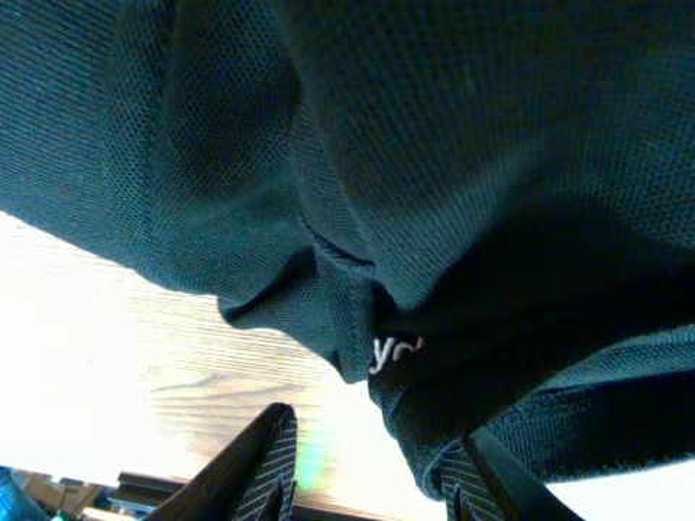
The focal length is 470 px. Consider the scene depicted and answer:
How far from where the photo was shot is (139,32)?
0.073 metres

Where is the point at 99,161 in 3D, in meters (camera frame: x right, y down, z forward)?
(-0.045, -0.018, 0.088)

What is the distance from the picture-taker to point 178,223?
9.5 centimetres

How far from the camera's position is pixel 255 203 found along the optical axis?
94 millimetres

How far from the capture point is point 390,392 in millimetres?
97

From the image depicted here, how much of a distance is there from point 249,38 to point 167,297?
0.114 m

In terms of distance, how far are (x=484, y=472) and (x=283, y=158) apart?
0.059 metres

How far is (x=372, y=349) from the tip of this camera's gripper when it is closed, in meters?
0.022

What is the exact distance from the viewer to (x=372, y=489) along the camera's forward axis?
28.3cm

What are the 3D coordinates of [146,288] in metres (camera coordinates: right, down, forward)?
(-0.067, 0.010, 0.162)

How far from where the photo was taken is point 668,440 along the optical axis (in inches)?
3.59

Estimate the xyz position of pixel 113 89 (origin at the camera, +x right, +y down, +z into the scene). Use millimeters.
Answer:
(-38, -28, 78)

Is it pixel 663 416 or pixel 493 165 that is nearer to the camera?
pixel 493 165

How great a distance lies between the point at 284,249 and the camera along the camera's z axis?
0.361 ft

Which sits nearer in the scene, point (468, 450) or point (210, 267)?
point (468, 450)

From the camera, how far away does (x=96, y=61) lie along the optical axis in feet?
0.254

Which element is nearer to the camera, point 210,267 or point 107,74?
point 107,74

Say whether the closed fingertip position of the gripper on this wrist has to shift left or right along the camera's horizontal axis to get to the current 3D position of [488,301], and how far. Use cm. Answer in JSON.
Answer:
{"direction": "right", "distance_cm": 2.2}

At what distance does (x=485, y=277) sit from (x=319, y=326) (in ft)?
0.176

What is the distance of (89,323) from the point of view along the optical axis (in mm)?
191

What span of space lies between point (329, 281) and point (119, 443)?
0.964 feet

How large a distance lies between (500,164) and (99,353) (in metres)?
0.206

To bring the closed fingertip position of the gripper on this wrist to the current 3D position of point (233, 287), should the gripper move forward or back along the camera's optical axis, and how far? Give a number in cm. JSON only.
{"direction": "forward", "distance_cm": 2.2}

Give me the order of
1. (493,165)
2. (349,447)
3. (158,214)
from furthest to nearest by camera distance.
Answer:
(349,447) > (158,214) > (493,165)

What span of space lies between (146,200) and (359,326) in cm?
5.2

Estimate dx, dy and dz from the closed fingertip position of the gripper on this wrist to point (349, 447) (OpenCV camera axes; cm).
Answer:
(-0.3, 6.1, 14.1)

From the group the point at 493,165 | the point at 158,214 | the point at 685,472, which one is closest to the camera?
the point at 493,165
